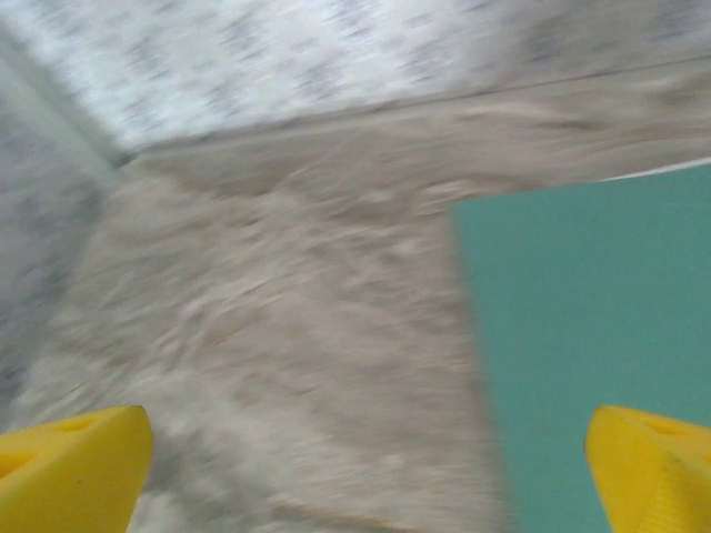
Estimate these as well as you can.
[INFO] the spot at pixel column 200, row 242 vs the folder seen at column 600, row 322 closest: the folder seen at column 600, row 322
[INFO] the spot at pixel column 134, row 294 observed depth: 17.1 inches
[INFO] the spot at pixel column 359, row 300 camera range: 14.3 inches
